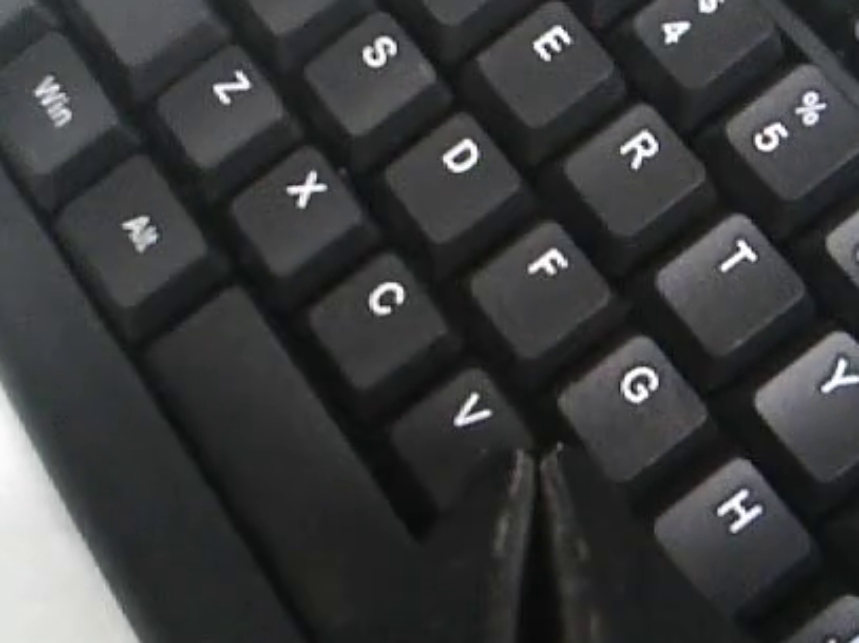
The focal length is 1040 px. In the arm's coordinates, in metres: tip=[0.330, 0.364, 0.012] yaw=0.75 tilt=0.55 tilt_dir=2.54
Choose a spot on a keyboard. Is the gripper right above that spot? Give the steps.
Keyboard: pixel (347, 161)
Going straight down, the gripper lands at: (539, 575)
Error right in the image: about -0.027 m
Error up in the image: about 0.053 m
Image right, in the arm's axes = (cos(yaw), sin(yaw)) = (cos(0.75), sin(0.75)) = (0.732, 0.682)
Image up, in the arm's axes = (-sin(yaw), cos(yaw)) = (-0.682, 0.732)
Move = error right * image right + error up * image up = -0.027 * (0.732, 0.682) + 0.053 * (-0.682, 0.732) = (-0.056, 0.020) m
New position = tip + move = (0.330, 0.364) + (-0.056, 0.020) = (0.274, 0.384) m
Distance to move = sqrt((-0.056)^2 + 0.020^2) = 0.059 m
Lined up (within 0.02 m)? 0.059 >= 0.02, so no
